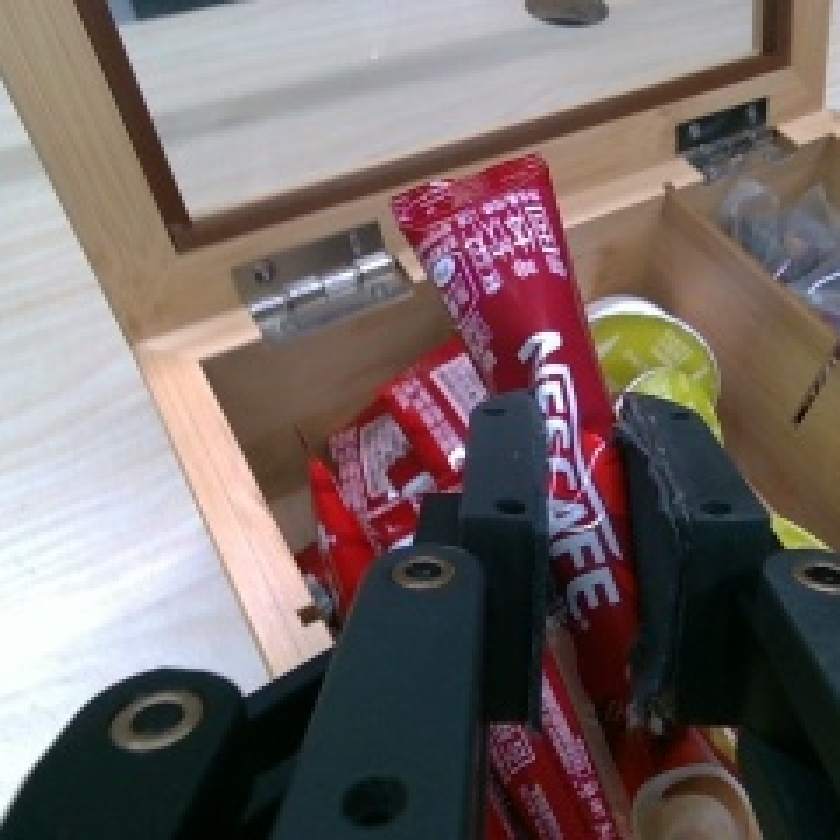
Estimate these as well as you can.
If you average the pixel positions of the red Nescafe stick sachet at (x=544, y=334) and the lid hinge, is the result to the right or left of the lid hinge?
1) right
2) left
1) right
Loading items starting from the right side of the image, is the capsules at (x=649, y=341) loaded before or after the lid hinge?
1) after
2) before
2) before
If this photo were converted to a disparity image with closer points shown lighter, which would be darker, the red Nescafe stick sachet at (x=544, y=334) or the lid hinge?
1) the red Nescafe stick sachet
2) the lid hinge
2) the lid hinge
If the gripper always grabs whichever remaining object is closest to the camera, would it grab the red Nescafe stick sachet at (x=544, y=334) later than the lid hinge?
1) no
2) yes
1) no
